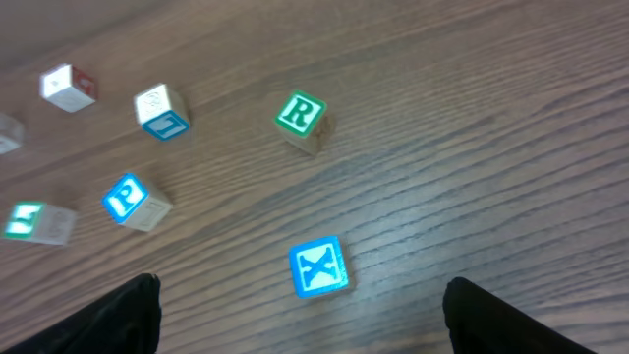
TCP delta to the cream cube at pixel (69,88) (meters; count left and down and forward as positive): (0.23, -0.02, 0.23)
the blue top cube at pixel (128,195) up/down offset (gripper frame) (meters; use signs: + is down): 0.04
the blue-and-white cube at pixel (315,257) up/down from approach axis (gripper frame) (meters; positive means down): 0.05
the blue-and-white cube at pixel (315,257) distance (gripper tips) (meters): 0.09
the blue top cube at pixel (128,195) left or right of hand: left
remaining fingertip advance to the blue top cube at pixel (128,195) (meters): 0.13
